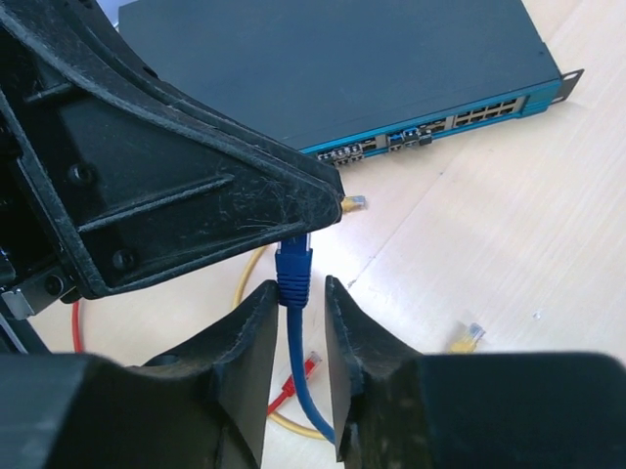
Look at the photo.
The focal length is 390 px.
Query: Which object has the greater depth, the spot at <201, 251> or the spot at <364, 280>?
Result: The spot at <364, 280>.
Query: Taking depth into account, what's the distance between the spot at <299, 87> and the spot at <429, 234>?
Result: 195 mm.
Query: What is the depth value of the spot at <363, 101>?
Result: 368 mm.
